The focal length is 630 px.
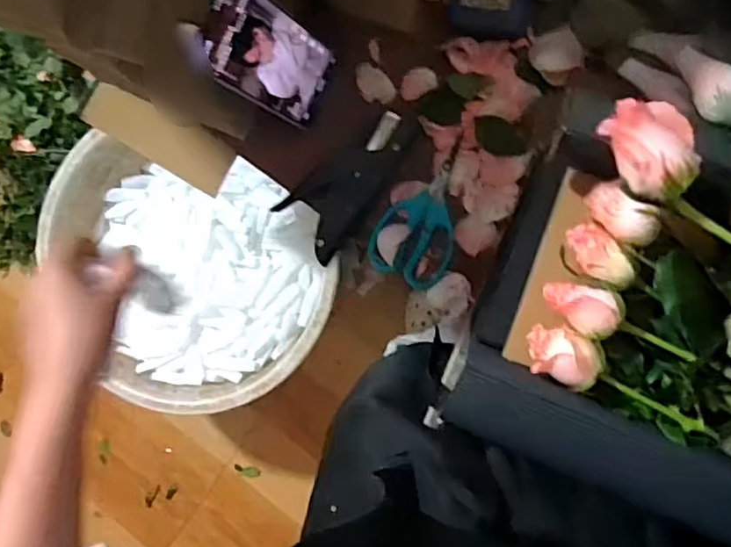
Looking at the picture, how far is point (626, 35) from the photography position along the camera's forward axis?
20.76 inches

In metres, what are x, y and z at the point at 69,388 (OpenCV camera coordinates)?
(-0.207, 0.081, 0.445)

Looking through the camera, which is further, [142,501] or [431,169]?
[142,501]

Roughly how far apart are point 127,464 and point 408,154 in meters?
1.387

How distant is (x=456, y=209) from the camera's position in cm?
57.9

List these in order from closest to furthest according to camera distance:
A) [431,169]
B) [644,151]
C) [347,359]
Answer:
[644,151]
[431,169]
[347,359]

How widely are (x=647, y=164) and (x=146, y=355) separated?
43.80 inches

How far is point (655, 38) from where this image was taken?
1.652ft

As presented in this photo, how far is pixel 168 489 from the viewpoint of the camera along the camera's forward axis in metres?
1.655

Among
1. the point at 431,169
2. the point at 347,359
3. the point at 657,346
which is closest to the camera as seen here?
the point at 657,346

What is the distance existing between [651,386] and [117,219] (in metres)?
1.096

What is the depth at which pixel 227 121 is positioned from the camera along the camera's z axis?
57.1cm

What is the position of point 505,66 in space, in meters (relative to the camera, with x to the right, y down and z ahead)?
(0.124, -0.184, 0.560)

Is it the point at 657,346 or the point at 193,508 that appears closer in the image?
the point at 657,346

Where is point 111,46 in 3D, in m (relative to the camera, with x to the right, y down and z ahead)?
(-0.160, -0.143, 0.395)

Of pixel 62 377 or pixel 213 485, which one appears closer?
pixel 62 377

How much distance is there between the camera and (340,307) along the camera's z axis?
155.3cm

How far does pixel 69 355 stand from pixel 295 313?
0.777 m

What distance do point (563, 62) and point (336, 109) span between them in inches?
8.07

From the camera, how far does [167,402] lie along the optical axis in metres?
1.115

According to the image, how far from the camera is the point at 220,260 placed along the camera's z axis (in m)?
1.205

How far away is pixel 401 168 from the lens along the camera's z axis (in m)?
0.589

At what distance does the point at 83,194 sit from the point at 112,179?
0.218 feet
